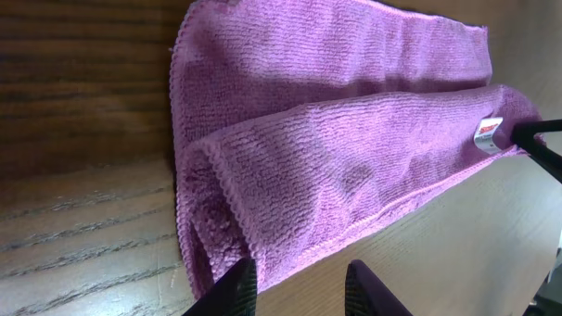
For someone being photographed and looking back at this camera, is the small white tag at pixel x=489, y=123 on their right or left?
left
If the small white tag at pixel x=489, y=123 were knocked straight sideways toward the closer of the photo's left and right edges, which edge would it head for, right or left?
right
